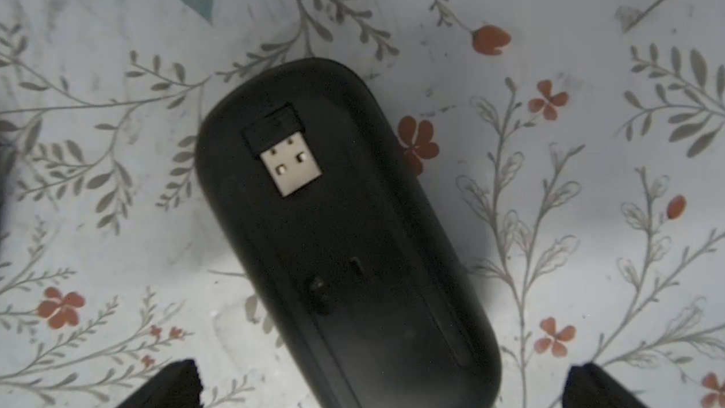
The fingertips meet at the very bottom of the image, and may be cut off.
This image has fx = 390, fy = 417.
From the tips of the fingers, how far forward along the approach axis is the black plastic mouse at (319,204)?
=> approx. 2.8 centimetres
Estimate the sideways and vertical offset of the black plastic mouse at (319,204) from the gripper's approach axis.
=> left: 1.9 centimetres, then up: 3.1 centimetres
